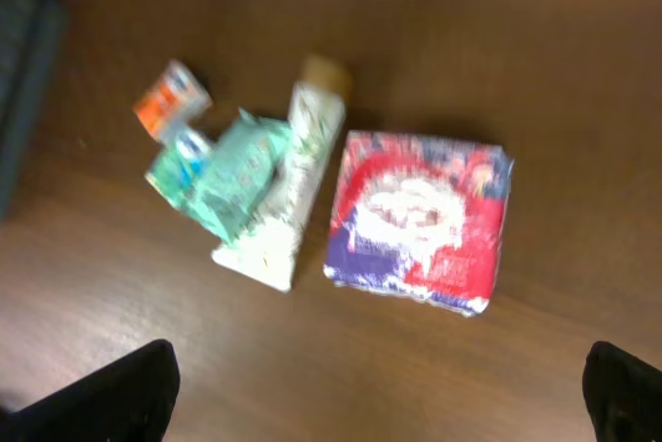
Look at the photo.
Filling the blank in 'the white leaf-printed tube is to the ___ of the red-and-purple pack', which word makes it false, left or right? Right
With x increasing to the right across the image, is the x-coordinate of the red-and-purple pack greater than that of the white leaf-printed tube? Yes
